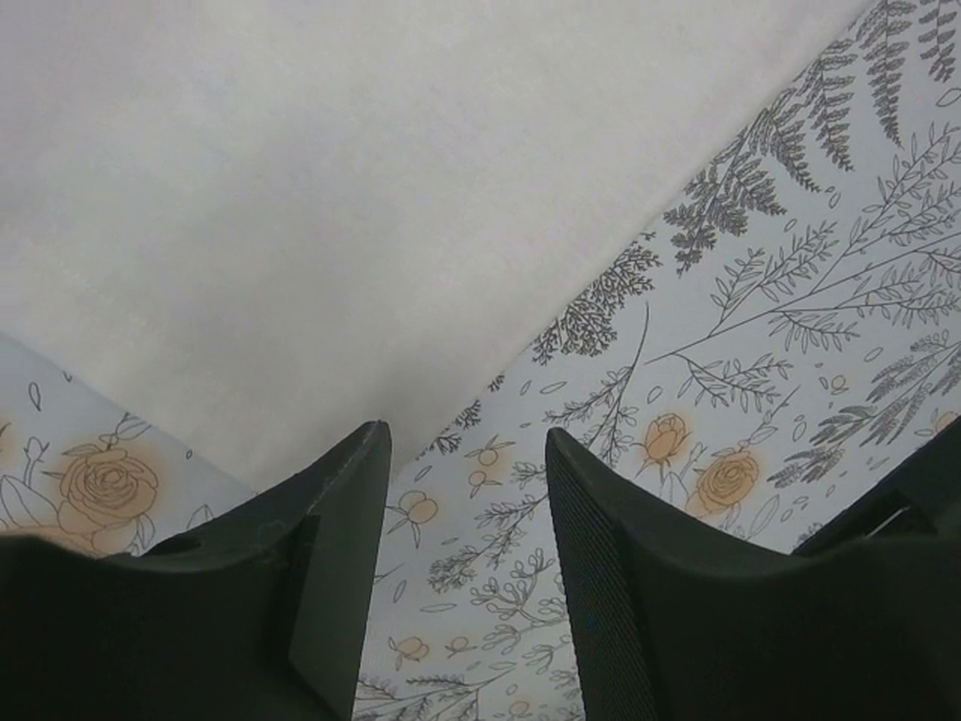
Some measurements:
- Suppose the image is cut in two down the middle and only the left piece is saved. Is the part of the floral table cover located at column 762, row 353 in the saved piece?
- no
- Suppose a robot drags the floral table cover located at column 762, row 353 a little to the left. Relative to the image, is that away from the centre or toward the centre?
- toward the centre
